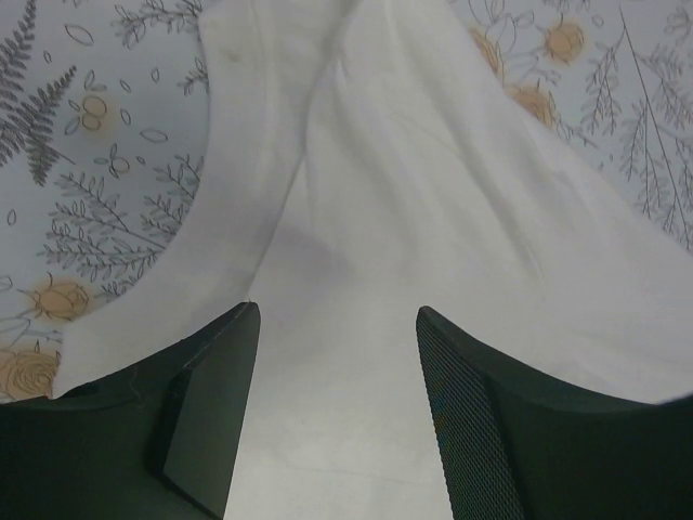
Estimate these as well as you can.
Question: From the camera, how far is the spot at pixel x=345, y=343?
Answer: 21.6 cm, roughly.

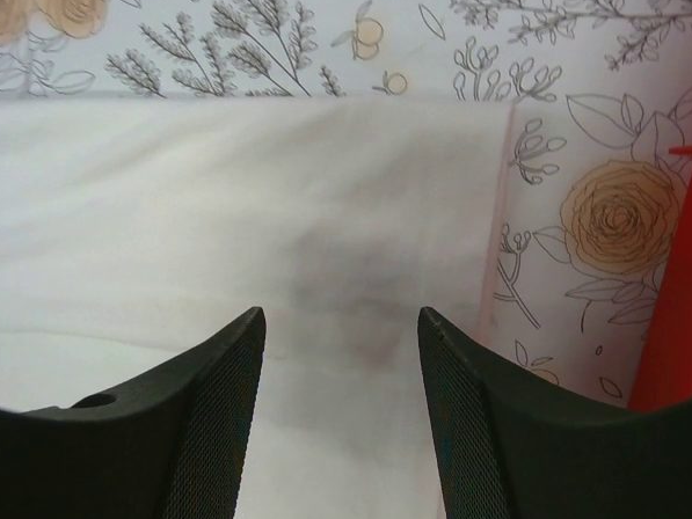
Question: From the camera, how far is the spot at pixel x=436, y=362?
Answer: 12.1 cm, roughly.

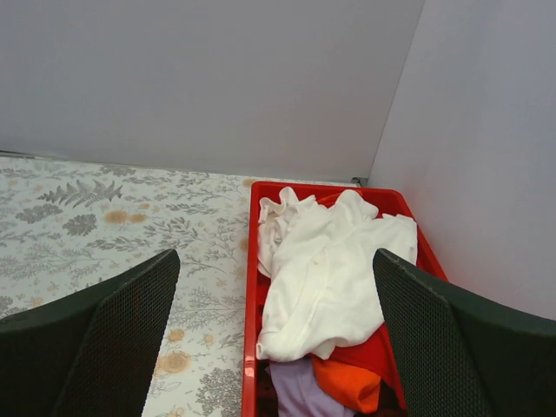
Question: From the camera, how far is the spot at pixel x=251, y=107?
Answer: 74.4 cm, roughly.

